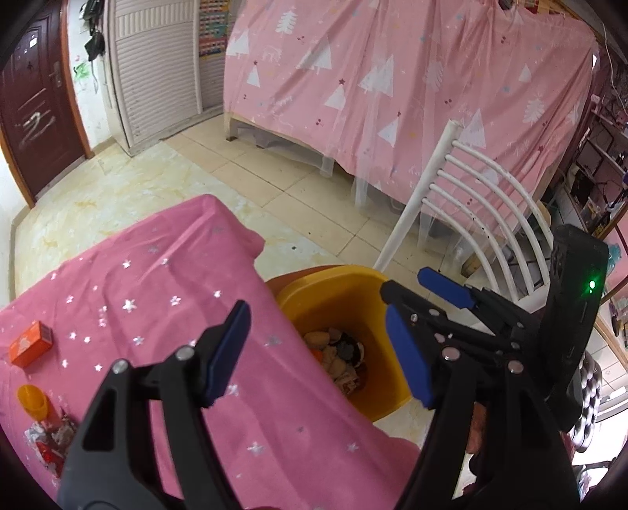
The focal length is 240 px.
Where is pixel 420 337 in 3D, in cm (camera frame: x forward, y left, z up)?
(8.3, -4.0, -3.5)

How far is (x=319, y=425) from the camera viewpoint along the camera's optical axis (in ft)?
0.489

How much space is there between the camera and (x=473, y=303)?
0.560 feet

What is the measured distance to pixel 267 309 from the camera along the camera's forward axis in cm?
20.6

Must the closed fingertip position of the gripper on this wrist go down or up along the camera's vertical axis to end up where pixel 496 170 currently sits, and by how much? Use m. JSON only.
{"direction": "up", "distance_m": 0.170}

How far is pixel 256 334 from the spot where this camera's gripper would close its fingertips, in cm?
8.7

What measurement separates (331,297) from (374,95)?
1052mm

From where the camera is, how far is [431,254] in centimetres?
129.5

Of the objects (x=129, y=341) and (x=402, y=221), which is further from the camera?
(x=402, y=221)

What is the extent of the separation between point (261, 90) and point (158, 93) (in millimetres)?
979

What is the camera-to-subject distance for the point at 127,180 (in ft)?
4.354

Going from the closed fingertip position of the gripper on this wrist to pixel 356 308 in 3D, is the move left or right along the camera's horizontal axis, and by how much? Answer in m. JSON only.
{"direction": "right", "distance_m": 0.076}

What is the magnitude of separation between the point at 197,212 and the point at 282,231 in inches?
39.28

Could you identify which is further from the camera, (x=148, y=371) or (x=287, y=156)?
(x=287, y=156)

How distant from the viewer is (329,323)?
49.5 cm

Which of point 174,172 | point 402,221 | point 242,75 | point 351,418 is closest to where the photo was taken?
point 351,418

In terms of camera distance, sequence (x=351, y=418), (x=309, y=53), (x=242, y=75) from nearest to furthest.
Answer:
1. (x=351, y=418)
2. (x=309, y=53)
3. (x=242, y=75)

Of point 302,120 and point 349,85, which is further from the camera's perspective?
point 302,120

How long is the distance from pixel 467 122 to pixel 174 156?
1.948 metres

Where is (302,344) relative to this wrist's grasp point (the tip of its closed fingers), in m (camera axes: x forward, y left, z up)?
(0.064, 0.012, -0.047)

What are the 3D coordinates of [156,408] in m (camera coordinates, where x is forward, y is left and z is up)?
(0.130, 0.131, -0.130)

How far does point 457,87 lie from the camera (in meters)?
0.821

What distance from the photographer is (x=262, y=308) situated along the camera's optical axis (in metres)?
0.205

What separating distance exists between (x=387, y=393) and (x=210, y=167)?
5.397 ft

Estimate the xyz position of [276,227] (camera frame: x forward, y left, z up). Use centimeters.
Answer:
(125.8, 21.5, 10.7)

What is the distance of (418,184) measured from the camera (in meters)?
0.465

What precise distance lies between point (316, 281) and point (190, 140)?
6.419 ft
